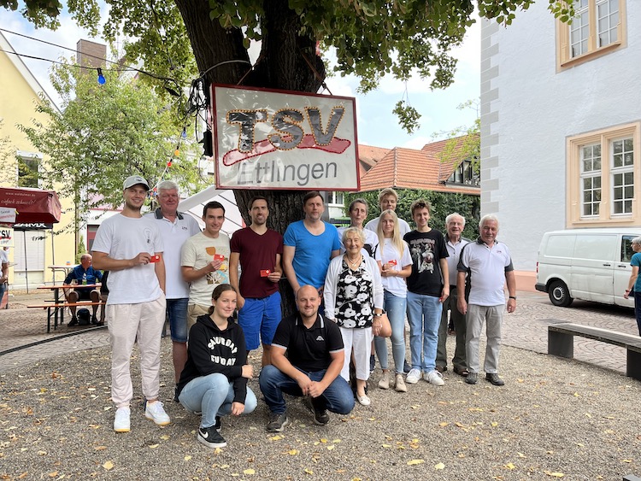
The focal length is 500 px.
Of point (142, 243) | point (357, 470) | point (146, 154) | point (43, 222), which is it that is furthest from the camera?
point (146, 154)

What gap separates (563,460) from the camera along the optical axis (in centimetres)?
349

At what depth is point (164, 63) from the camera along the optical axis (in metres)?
9.12

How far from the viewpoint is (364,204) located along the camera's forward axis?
4.98 m

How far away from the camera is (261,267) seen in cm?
439

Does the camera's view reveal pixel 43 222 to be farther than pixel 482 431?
Yes

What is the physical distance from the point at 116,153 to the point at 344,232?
14.8 metres

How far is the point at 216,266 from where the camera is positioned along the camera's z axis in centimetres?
418

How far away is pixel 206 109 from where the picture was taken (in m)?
5.54

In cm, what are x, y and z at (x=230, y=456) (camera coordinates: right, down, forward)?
(-61, 147, 341)

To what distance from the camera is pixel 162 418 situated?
3945 mm

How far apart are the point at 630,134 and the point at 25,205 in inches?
568

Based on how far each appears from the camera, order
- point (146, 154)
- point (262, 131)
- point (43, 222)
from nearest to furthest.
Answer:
point (262, 131) → point (43, 222) → point (146, 154)

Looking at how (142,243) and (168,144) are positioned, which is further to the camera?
(168,144)

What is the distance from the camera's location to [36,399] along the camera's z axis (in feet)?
15.4

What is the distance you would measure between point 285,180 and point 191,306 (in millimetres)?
1490

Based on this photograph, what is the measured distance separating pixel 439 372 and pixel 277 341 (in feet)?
7.91

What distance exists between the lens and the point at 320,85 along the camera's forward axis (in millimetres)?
5316

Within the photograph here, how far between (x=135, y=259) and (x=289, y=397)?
77.6 inches

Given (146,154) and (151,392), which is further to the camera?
(146,154)

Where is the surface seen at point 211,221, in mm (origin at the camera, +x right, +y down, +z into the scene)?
(-948, -164, 4355)

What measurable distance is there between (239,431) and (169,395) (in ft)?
4.02

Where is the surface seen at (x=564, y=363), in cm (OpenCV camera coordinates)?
(308, 155, 631)
